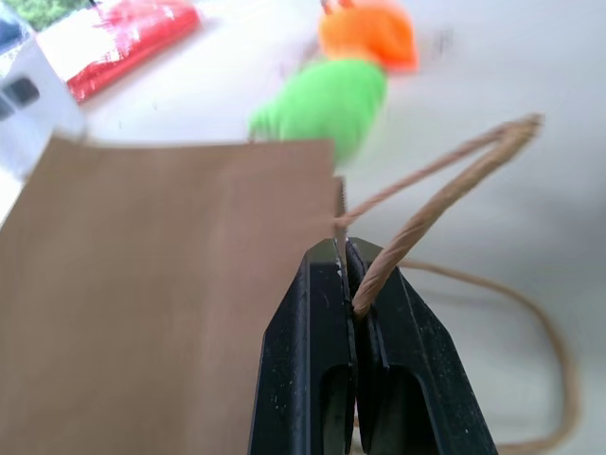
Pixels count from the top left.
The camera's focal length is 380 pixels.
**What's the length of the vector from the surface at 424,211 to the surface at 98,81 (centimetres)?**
42.4 cm

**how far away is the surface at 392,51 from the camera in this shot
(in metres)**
It's about 0.318 m away.

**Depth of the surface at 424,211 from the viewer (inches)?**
2.6 in or so.

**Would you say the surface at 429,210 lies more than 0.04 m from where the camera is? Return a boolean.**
True

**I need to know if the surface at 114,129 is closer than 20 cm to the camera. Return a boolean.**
False

